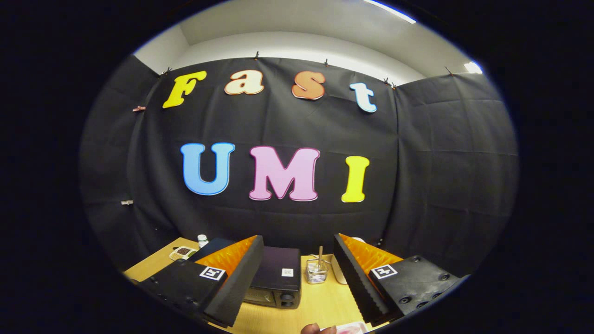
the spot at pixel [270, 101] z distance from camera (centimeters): 75
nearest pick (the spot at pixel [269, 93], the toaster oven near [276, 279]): toaster oven near [276, 279]
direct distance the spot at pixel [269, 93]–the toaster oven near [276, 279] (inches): 38
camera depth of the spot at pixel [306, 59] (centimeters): 80
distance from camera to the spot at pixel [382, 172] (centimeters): 88
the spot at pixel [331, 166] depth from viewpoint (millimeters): 811
